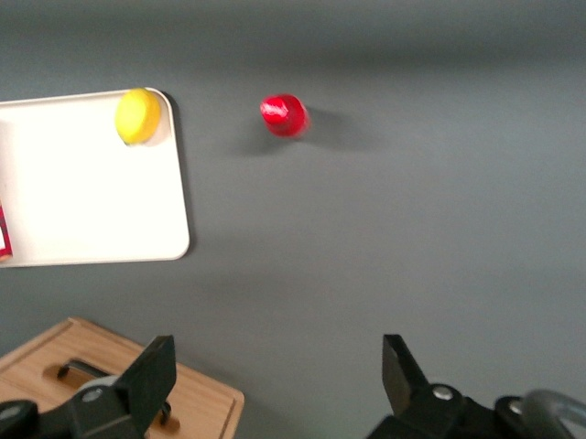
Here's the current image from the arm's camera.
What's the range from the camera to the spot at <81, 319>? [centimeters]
Depth: 60.5cm.

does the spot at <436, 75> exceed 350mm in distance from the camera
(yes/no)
Yes.

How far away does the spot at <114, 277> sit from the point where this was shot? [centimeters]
Somewhere near 58.7cm.

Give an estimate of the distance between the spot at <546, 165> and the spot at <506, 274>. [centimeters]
Estimated: 17.2cm.

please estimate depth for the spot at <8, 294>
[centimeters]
Approximately 60.7cm.

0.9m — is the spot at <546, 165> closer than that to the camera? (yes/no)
Yes.

